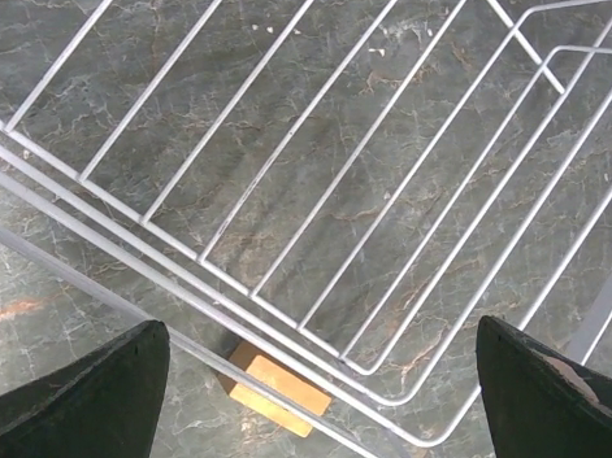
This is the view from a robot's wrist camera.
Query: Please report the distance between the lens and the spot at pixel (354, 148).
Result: 11.6 inches
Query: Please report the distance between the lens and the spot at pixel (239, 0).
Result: 10.3 inches
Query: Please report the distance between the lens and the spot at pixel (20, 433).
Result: 3.0 inches
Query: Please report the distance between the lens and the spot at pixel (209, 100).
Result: 10.4 inches
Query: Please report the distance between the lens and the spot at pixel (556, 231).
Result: 14.1 inches
